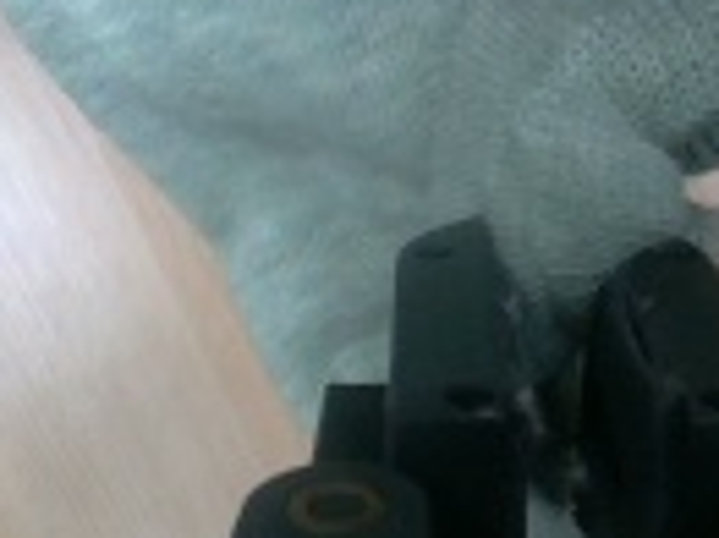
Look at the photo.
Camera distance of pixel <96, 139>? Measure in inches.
11.0 in

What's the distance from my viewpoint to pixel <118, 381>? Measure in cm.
29.2 cm

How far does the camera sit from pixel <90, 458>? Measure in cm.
29.4 cm

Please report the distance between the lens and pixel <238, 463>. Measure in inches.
11.8 in

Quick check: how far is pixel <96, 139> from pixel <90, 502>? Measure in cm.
8.9 cm

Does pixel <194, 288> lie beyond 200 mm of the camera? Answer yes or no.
yes

